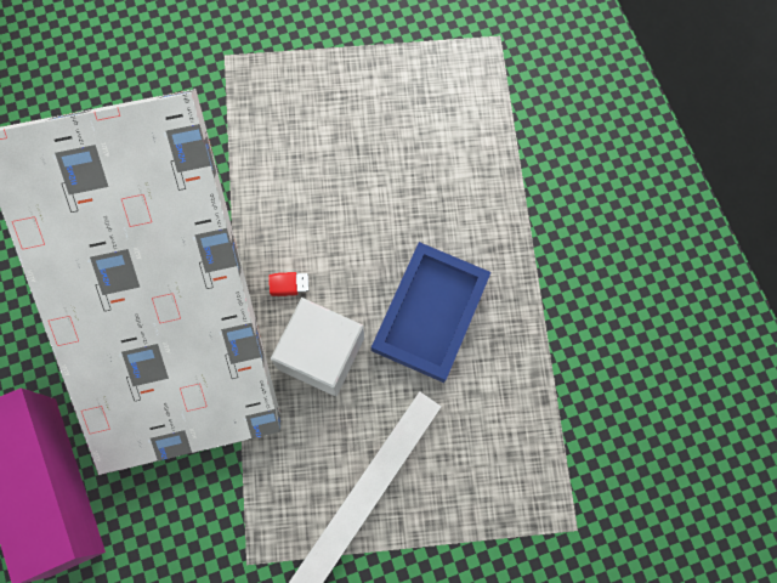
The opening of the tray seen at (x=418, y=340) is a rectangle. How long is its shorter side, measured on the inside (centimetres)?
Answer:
5 cm.
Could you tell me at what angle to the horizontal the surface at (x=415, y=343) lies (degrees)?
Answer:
0°.
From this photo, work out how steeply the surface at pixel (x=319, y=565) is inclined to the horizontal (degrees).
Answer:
0°.
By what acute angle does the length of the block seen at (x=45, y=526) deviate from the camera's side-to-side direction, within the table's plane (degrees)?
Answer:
66°.
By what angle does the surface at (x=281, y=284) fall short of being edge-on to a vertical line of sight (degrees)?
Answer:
89°.
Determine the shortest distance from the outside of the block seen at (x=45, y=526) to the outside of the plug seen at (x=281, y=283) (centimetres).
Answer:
18 cm.
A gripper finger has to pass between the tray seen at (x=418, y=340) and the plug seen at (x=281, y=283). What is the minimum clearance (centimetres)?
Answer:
6 cm.
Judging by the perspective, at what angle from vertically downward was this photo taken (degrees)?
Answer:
16°.
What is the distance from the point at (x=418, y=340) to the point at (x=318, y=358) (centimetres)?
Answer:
9 cm.
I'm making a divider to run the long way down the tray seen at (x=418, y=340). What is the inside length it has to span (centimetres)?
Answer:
8 cm.
